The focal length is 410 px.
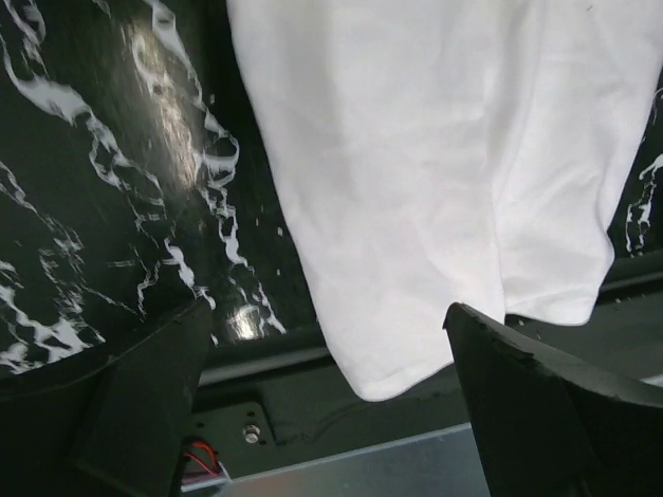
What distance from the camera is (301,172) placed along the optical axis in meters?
0.224

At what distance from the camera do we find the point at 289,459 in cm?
37.0

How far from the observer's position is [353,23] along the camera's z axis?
195 millimetres

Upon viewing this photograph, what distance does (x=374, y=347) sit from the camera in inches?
10.84

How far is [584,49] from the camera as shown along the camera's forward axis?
217 millimetres

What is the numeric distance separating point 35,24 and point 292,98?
11.3 centimetres

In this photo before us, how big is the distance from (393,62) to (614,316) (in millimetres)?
293

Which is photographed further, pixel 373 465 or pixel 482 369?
pixel 373 465

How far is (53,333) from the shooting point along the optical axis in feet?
0.863

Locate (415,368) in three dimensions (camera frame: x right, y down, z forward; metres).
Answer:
(0.060, 0.086, 0.292)

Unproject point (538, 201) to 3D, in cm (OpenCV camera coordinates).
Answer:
(12.9, -2.9, 25.5)

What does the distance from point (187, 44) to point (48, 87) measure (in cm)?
6.8

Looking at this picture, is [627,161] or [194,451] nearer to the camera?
[627,161]

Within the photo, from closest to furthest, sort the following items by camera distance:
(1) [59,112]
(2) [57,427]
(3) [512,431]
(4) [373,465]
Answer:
(2) [57,427]
(3) [512,431]
(1) [59,112]
(4) [373,465]

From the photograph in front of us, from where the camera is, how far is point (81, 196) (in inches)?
8.67

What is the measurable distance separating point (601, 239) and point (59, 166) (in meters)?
0.319

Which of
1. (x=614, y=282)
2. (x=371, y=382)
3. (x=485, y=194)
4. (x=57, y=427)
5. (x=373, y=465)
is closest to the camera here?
(x=57, y=427)

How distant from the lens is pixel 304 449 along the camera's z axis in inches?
14.39

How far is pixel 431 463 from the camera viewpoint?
1.365 feet

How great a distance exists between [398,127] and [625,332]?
29.5cm

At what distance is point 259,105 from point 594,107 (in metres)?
0.186

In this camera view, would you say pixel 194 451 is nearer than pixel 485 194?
No

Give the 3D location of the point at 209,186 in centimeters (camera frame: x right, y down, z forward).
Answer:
(-6.7, -3.4, 22.9)
